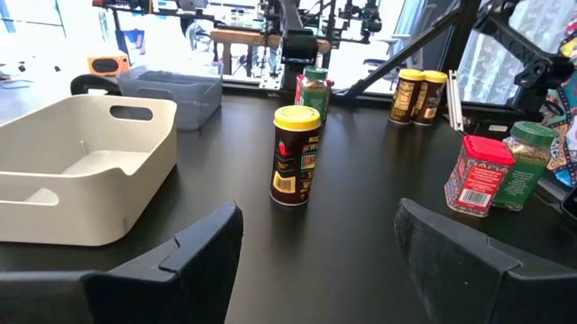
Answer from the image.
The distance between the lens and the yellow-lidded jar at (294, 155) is 326 mm.
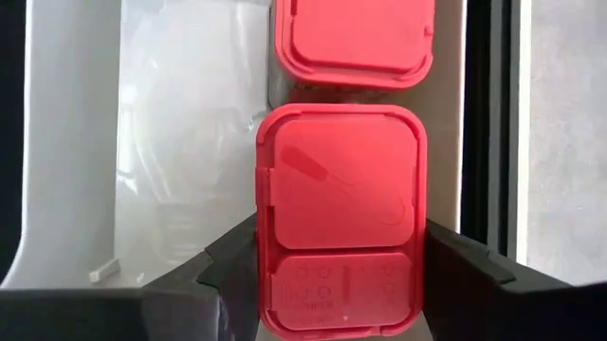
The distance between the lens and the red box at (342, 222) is 86 mm.
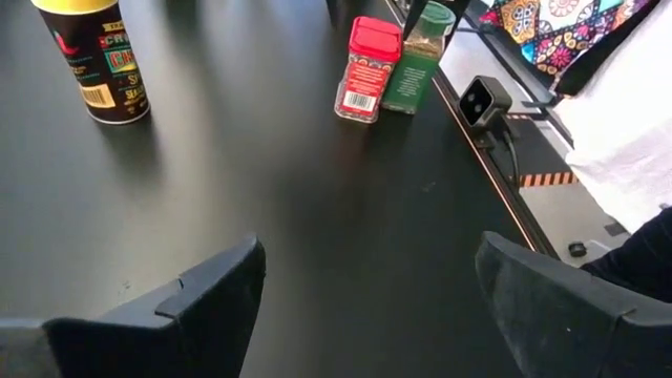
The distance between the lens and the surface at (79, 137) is 279 mm.
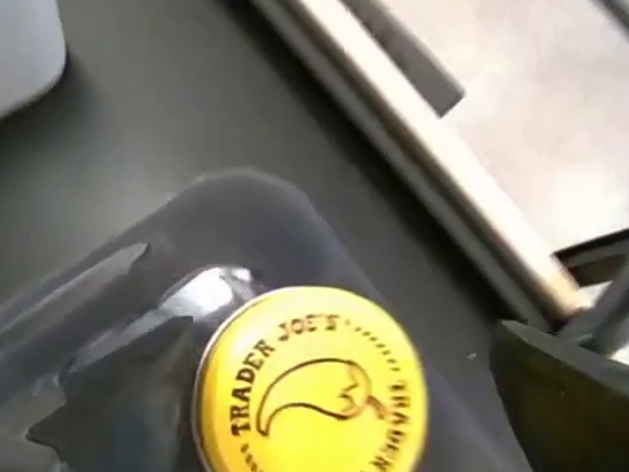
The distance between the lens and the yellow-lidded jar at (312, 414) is 90 mm.
